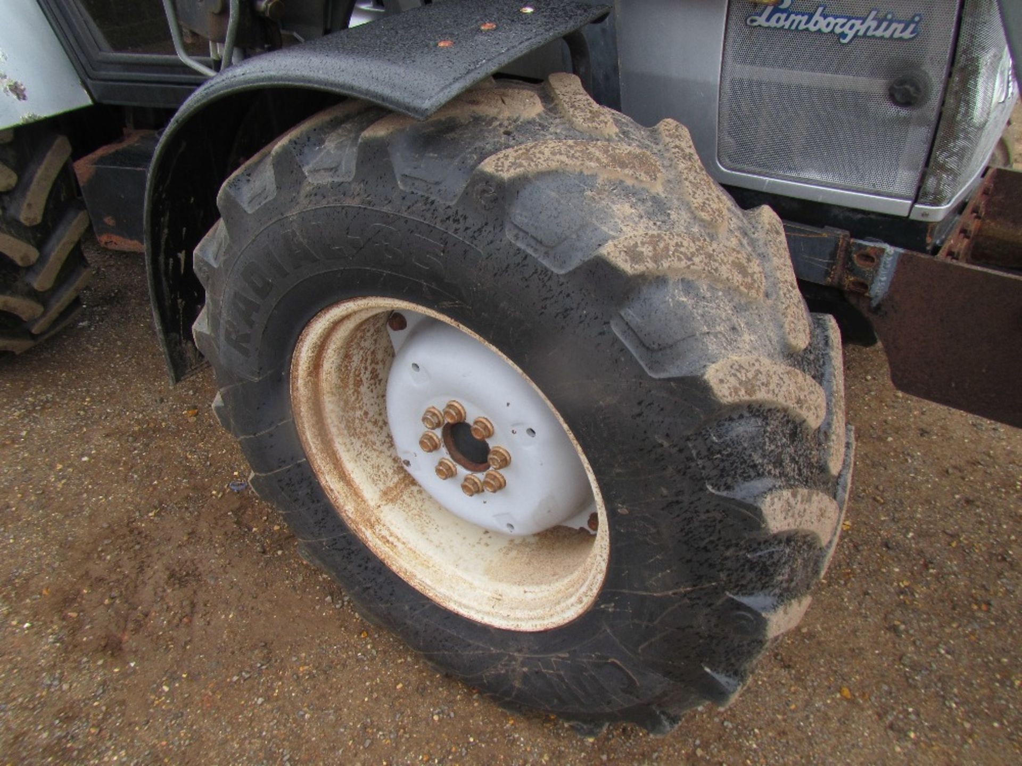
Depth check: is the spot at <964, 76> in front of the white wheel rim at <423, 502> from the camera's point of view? Yes
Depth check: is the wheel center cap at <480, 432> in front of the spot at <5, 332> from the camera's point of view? Yes
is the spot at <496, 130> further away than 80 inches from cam No
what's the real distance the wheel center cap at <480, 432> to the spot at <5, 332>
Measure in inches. Around 56.3 inches.
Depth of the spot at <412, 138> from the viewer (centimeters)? Close to 157.7 centimeters.
